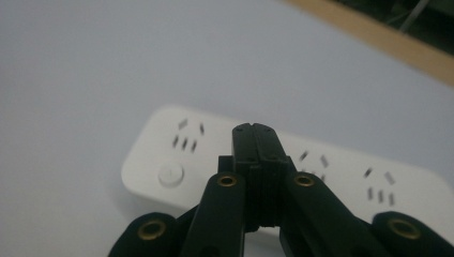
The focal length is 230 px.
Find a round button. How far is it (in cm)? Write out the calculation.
Pixel: (171, 175)
Edge pixels: (159, 174), (183, 174)
Apparent span = 183 - 159 = 24 px
True span ≈ 1.4 cm
Depth = focal length × true span / apparent span = 230 × 1.4 / 24 = 13.4 cm
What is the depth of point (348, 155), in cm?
14.5
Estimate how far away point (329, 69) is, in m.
0.232
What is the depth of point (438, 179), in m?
0.140
